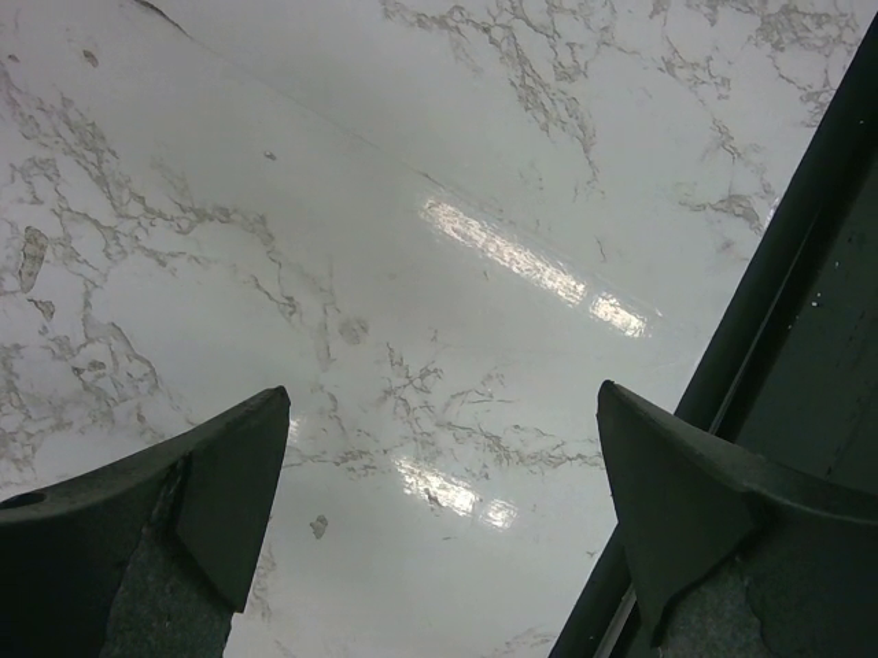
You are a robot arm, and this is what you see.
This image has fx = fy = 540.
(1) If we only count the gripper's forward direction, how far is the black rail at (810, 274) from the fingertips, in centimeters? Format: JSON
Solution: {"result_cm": 13.1}
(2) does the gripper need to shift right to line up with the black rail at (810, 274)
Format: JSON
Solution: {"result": true}
